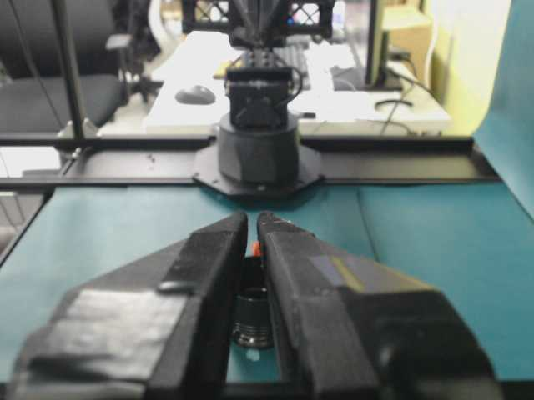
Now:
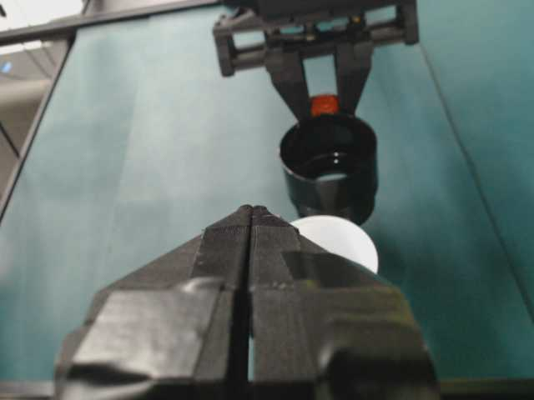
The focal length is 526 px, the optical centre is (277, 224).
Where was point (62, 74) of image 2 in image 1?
[31, 225]
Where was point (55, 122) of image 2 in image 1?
[14, 270]
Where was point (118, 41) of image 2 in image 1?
[93, 203]
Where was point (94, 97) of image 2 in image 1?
[59, 251]
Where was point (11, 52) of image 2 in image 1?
out of view
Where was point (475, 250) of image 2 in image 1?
out of view
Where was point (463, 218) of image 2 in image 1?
out of view
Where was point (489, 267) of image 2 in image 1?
out of view
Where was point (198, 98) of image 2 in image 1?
hidden
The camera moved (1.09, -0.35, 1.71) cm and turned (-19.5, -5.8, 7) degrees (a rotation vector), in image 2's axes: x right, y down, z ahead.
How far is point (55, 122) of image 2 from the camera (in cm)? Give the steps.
Match in image 1: (14, 270)
Lens distortion: small
Without the rotation = (14, 270) rotated by (19.5, 5.8, -7) degrees = (70, 119)
Shift in x = 70 - 55 = 15 px
Pixels from centre = 70 - 277 = -207 px
Depth = (focal length * move right - pixels from centre * move ahead) / shift = (526 * 1.09 - (-207) * 1.71) / 15 = (573.34 - (-353.97)) / 15 = 927.31 / 15 = 61.8 cm
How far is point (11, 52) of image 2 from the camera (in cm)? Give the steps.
Match in image 1: out of view, so can't triangulate
Estimated depth ≈ 77.1 cm
